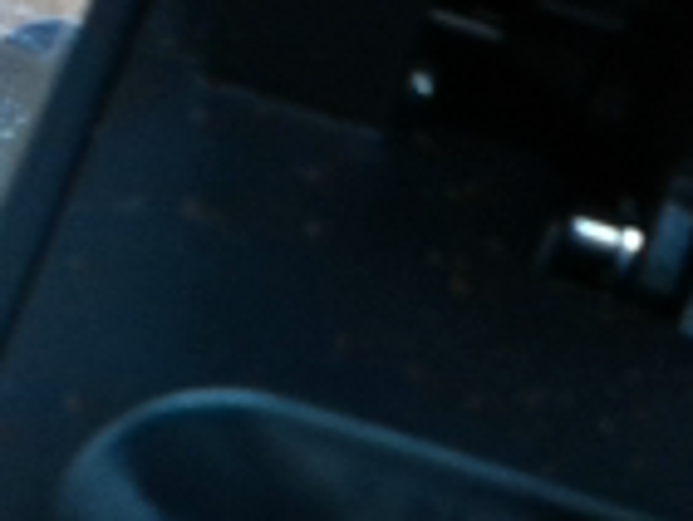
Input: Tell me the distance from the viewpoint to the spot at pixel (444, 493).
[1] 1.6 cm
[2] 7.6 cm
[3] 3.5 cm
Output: 2
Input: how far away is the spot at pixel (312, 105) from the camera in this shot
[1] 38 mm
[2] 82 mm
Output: 2
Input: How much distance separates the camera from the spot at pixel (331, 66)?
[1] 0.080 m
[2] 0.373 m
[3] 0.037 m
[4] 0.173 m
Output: 1
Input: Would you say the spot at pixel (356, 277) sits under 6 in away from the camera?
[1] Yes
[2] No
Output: 1
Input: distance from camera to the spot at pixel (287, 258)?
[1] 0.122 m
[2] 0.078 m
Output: 2
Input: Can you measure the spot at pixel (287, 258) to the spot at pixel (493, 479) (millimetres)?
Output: 15 mm
